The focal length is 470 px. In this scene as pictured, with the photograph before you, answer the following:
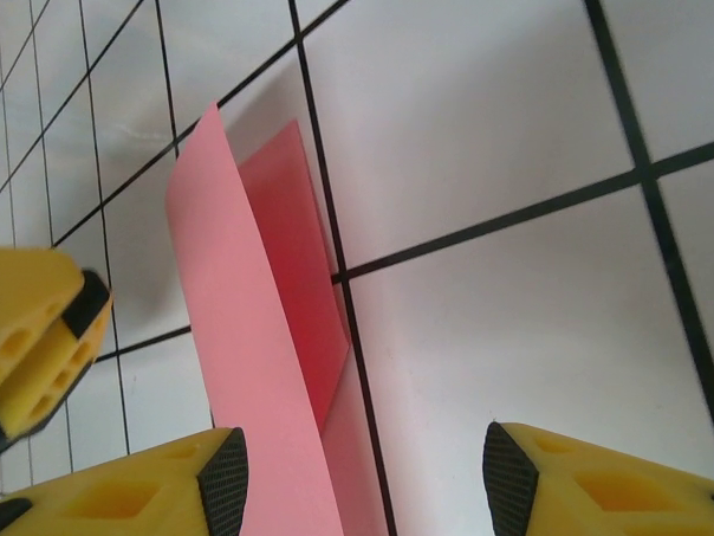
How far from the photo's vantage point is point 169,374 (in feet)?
0.83

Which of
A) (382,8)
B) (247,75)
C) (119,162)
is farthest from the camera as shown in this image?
(119,162)

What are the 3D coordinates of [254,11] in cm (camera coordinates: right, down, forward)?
(-4.6, -11.5, 21.0)

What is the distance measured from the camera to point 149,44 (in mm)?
273

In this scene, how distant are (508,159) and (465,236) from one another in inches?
1.00

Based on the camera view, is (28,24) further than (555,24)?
Yes

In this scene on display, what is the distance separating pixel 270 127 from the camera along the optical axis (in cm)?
20.2

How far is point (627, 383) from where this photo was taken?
4.49 inches

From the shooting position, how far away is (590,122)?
121mm

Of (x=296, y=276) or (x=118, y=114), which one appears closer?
(x=296, y=276)

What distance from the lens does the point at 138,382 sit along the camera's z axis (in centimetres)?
27.7

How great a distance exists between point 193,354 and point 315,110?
137 millimetres

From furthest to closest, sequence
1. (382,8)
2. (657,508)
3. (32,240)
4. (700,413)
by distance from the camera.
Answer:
(32,240) > (382,8) > (700,413) > (657,508)

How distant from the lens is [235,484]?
8.6 cm

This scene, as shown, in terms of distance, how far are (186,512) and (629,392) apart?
0.340 ft

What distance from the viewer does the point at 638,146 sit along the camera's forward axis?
0.11 metres

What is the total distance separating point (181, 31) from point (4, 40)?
13.87 inches

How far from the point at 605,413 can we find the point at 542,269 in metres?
0.04

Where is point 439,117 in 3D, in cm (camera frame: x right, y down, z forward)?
(2.6, -4.8, 14.9)

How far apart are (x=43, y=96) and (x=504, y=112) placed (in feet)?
1.36

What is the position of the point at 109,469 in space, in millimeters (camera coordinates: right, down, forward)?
(-39, 31, 71)

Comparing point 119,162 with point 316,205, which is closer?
point 316,205

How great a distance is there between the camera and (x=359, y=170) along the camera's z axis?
169mm
